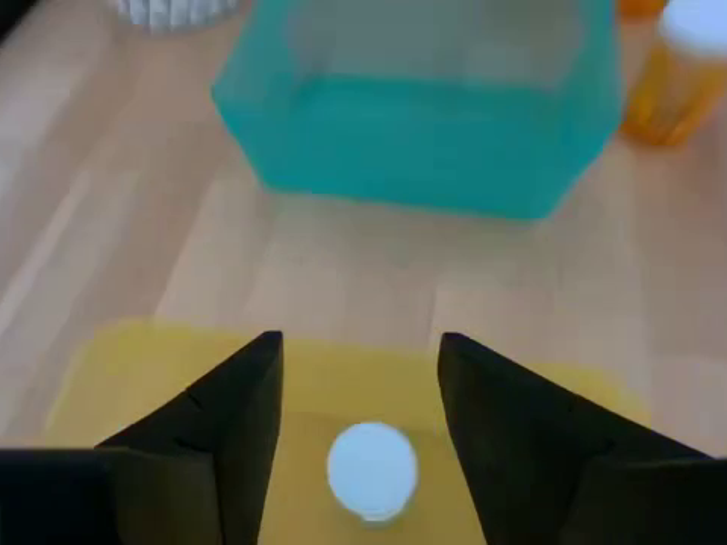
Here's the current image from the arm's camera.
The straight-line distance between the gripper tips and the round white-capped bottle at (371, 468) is 0.051m.
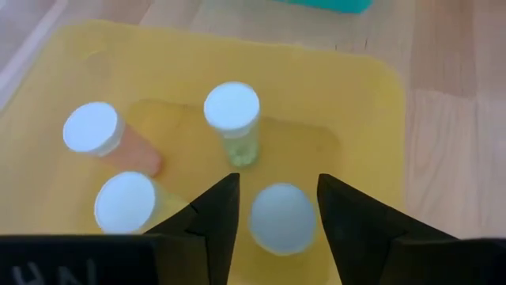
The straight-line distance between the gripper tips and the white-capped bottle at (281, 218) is 0.018m.
